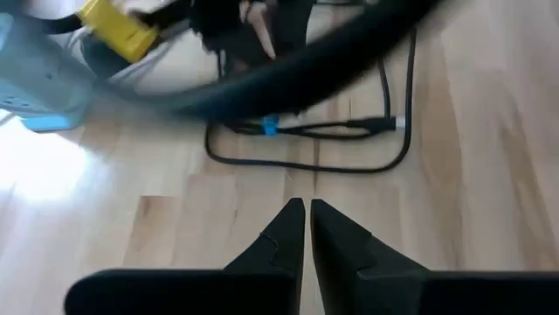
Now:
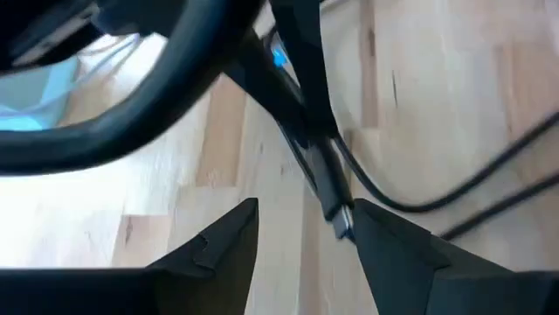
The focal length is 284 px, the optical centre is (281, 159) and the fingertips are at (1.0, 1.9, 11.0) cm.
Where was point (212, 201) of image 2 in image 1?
[216, 185]
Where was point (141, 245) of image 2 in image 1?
[156, 220]
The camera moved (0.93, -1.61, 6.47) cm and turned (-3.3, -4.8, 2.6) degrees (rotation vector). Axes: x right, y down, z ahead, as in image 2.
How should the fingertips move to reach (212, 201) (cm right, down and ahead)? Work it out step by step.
In image 1: (216, 185)
Lens distortion: small
Without the rotation = (216, 185) rotated by (3.3, 4.8, -2.6) degrees = (242, 171)
Shift in x = 242 - 212 = 30 px
Pixels from centre = 242 - 281 = -39 px
Depth = (focal length * move right - pixels from centre * move ahead) / shift = (284 * 0.93 - (-39) * 6.47) / 30 = (264.12 - (-252.33)) / 30 = 516.45 / 30 = 17.2 cm
Right of the camera = (x - centre x) * depth / focal length = (212 - 281) * 17.2 / 284 = -4.2 cm
Down from the camera = (y - centre y) * depth / focal length = (201 - 159) * 17.2 / 284 = 2.5 cm
Offset = (right, down, depth) - fingertips = (-4.2, 2.5, 17.2) - (1.0, 1.9, 11.0) = (-5.2, 0.6, 6.2) cm
Between the fingers? no
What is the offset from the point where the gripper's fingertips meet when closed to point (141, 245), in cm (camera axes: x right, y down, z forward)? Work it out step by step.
In image 1: (156, 220)
Lens distortion: small
Without the rotation = (156, 220) rotated by (3.3, 4.8, -2.6) degrees = (187, 206)
Shift in x = 187 - 141 = 46 px
Pixels from centre = 187 - 281 = -94 px
Depth = (focal length * move right - pixels from centre * move ahead) / shift = (284 * 0.93 - (-94) * 6.47) / 46 = (264.12 - (-608.18)) / 46 = 872.3 / 46 = 19.0 cm
Right of the camera = (x - centre x) * depth / focal length = (141 - 281) * 19.0 / 284 = -9.4 cm
Down from the camera = (y - centre y) * depth / focal length = (245 - 159) * 19.0 / 284 = 5.8 cm
Offset = (right, down, depth) - fingertips = (-9.4, 5.8, 19.0) - (1.0, 1.9, 11.0) = (-10.4, 3.9, 8.0) cm
Between the fingers? no
